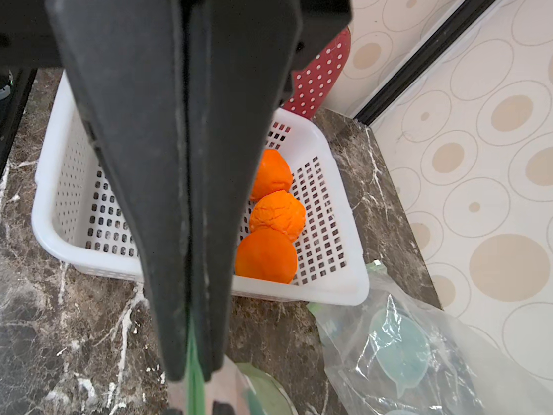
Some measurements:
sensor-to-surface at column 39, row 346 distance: 256 millimeters
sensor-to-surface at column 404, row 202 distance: 817 millimeters
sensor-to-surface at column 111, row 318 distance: 307 millimeters
